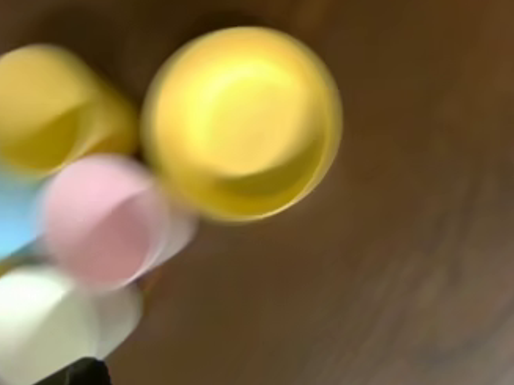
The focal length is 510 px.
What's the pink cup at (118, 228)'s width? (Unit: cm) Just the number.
7.9

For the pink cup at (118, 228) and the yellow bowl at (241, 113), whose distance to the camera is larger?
yellow bowl

